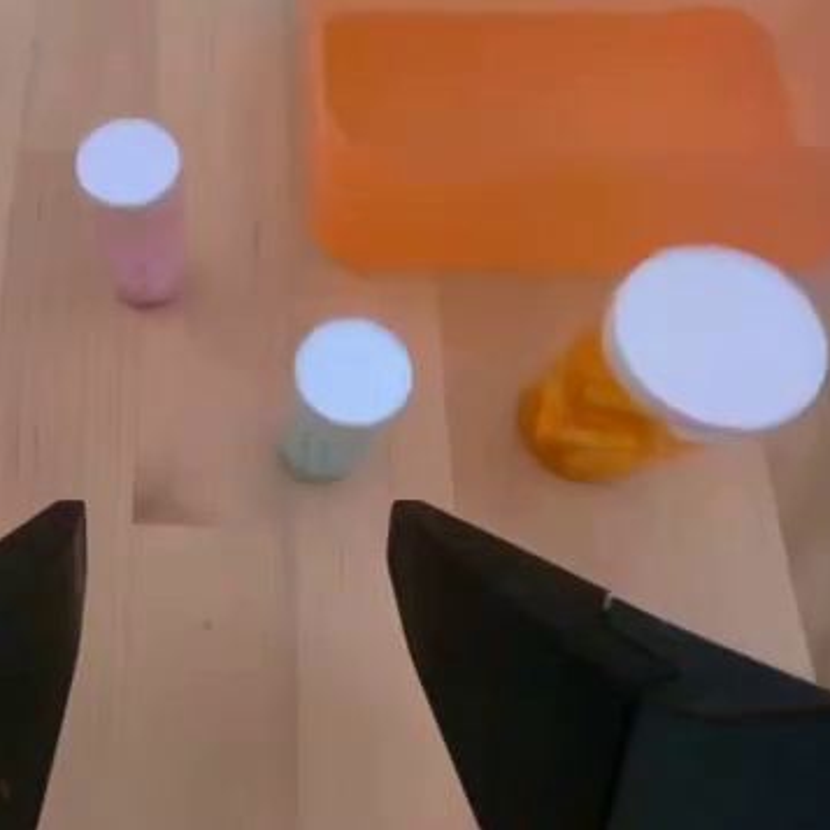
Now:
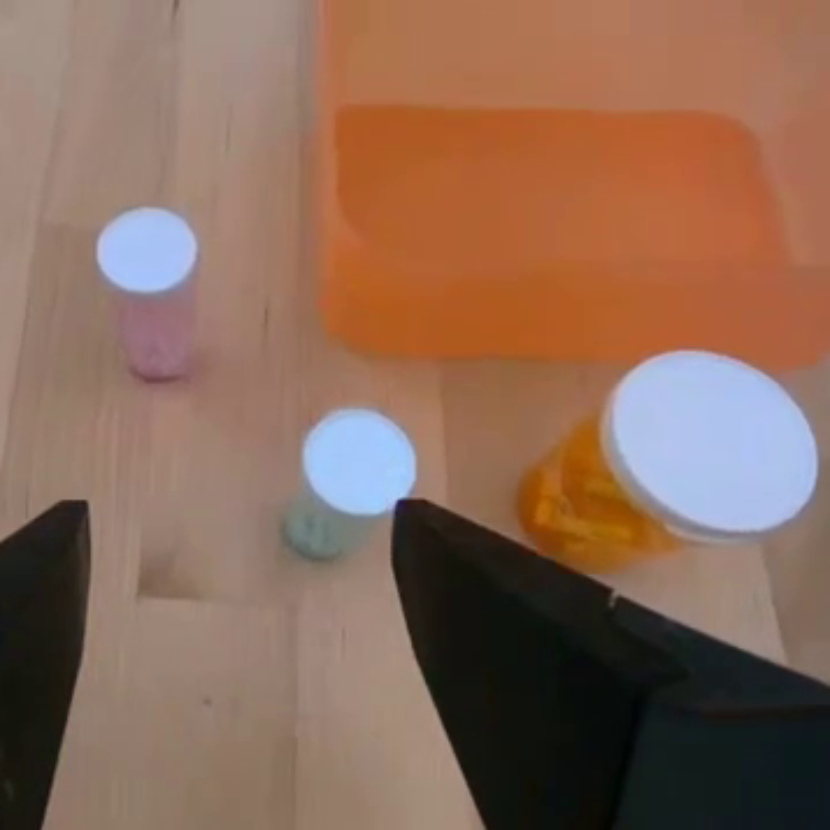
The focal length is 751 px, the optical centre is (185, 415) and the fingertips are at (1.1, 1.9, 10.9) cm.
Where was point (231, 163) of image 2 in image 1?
[215, 72]
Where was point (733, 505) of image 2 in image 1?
[738, 398]
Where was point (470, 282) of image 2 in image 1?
[467, 180]
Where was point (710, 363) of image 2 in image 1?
[716, 257]
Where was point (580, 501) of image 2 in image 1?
[582, 410]
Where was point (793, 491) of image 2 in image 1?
[802, 384]
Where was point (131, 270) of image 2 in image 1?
[113, 186]
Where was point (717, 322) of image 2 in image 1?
[728, 216]
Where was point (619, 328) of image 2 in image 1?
[623, 229]
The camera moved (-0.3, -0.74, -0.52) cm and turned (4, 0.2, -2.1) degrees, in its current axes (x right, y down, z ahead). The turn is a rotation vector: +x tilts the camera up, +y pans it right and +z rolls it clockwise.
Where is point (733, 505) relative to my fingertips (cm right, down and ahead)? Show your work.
Same point in image 1: (738, 398)
Lens distortion: small
Without the rotation = (738, 398) rotated by (-4, -0.2, 2.1) degrees = (734, 471)
Disparity in y = 471 − 505 = -34 px
Pixels from centre = 471 − 415 = 56 px
Depth = (focal length × move down − pixels from centre × move ahead) / disparity = (751 × (-0.74) − 56 × (-0.52)) / (-34) = (-555.74 − (-29.12)) / (-34) = -526.62 / (-34) = 15.5 cm
Right of the camera ≈ 11.5 cm
Down from the camera ≈ 1.9 cm
From the fingertips = (right, down, depth) − fingertips = (11.5, 1.9, 15.5) − (1.1, 1.9, 10.9) = (10.4, 0.0, 4.6) cm
Is that point where the fingertips would close? no
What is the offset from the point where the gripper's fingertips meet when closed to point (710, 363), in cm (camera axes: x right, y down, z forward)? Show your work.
Same point in image 1: (716, 257)
Lens distortion: small
Without the rotation = (716, 257) rotated by (-4, -0.2, 2.1) degrees = (711, 330)
Disparity in y = 330 − 363 = -33 px
Pixels from centre = 330 − 415 = -85 px
Depth = (focal length × move down − pixels from centre × move ahead) / disparity = (751 × (-0.74) − (-85) × (-0.52)) / (-33) = (-555.74 − 44.2) / (-33) = -599.94 / (-33) = 18.2 cm
Right of the camera ≈ 12.9 cm
Down from the camera ≈ -1.3 cm
From the fingertips = (right, down, depth) − fingertips = (12.9, -1.3, 18.2) − (1.1, 1.9, 10.9) = (11.8, -3.2, 7.3) cm
Is that point where the fingertips would close? no
